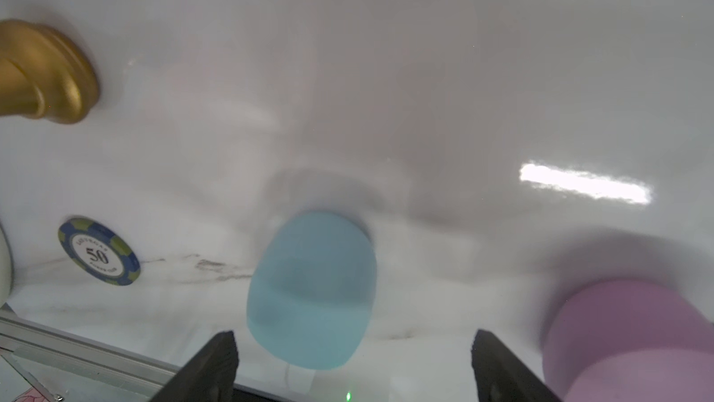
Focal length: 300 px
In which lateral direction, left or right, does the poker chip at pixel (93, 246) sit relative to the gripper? Left.
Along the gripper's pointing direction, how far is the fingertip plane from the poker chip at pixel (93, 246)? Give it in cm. About 5.3 centimeters.
